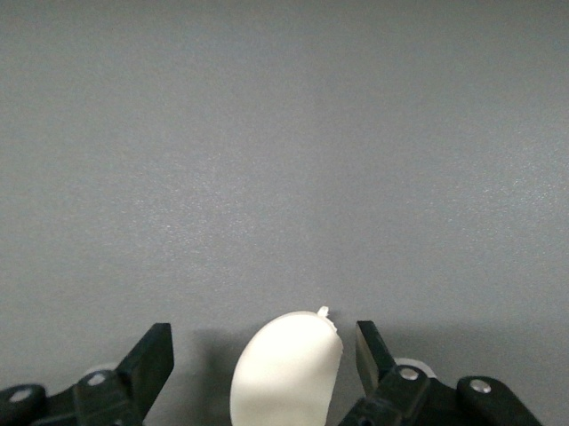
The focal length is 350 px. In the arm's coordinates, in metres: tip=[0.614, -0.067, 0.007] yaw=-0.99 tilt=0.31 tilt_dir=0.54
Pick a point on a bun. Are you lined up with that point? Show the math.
Bun: pixel (286, 370)
Spot straight below the gripper: (265, 346)
Offset right in the picture ~ 0.010 m
Offset up in the picture ~ -0.008 m
Picture right, in the arm's axes = (cos(yaw), sin(yaw)) = (cos(-0.99), sin(-0.99)) = (0.549, -0.836)
Picture up, in the arm's axes = (-sin(yaw), cos(yaw)) = (0.836, 0.549)
Move = offset right * picture right + offset up * picture up = 0.010 * (0.549, -0.836) + (-0.008) * (0.836, 0.549) = (-0.001, -0.013) m
Target = tip + move = (0.614, -0.067) + (-0.001, -0.013) = (0.613, -0.080) m
Distance to move = sqrt((-0.001)**2 + (-0.013)**2) = 0.013 m
Lined up (within 0.02 m)? 0.013 < 0.02, so yes
